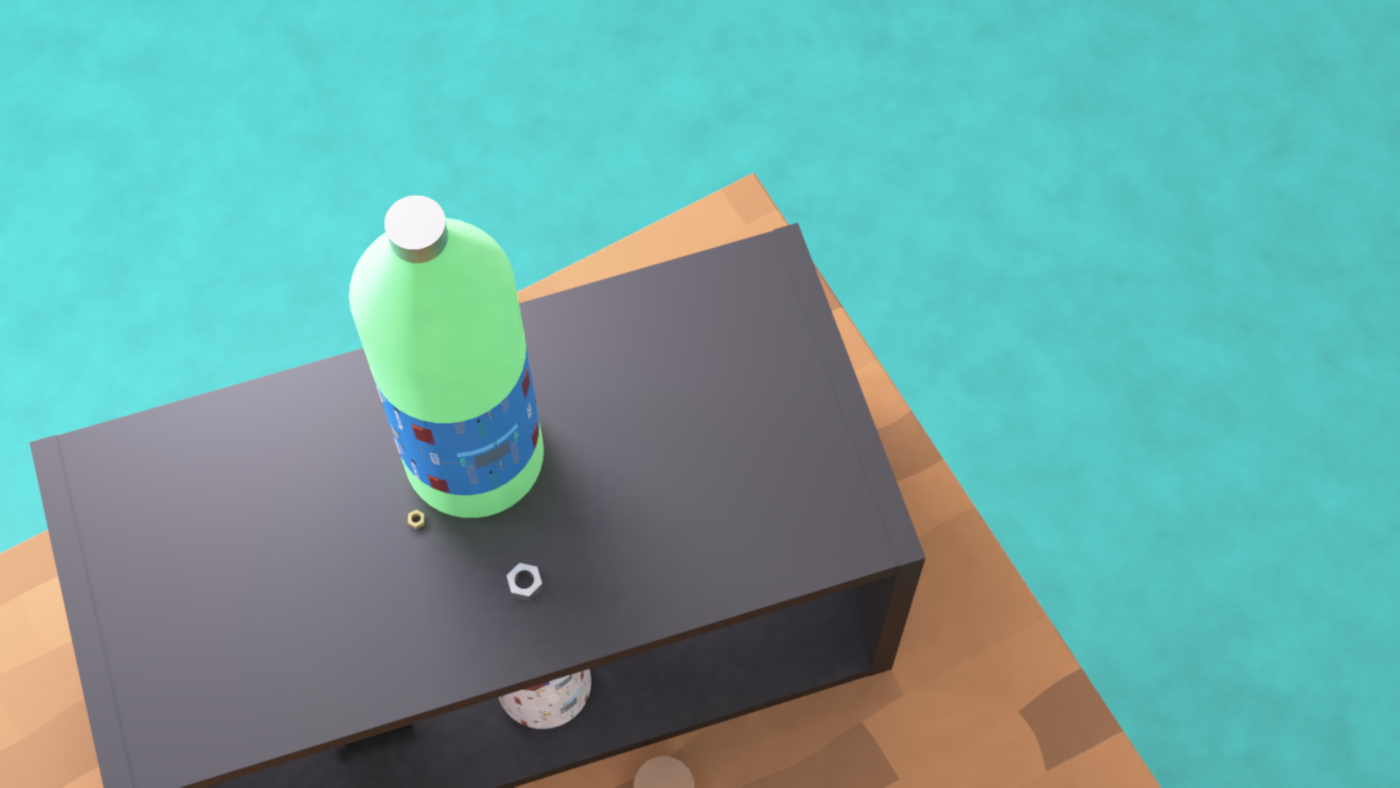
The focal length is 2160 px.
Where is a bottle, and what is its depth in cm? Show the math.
Position in the image: (449, 359)
Endpoints: (375, 380), (523, 331)
Apparent size = sqrt((523 - 375)^2 + (380 - 331)^2) = 156 px
Actual size: about 8.5 cm
Depth = focal length * actual size / apparent size = 2160 * 8.5 / 156 = 117.7 cm
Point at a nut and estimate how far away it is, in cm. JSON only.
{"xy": [522, 572], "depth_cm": 132.5}
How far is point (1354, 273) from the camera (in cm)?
246.5
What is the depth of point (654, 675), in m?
1.546
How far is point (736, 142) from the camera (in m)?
2.530
